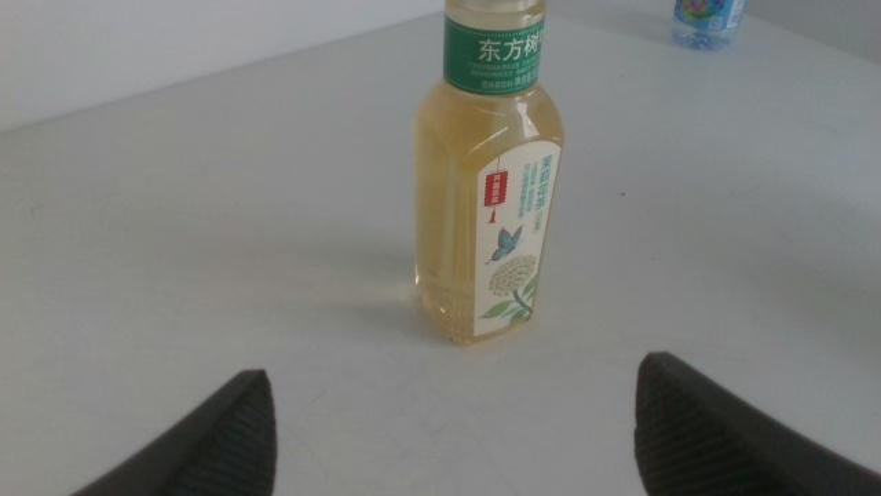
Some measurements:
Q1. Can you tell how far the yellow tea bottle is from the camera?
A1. 9.8 inches.

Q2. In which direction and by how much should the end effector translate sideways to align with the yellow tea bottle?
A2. Right 0.6 inches.

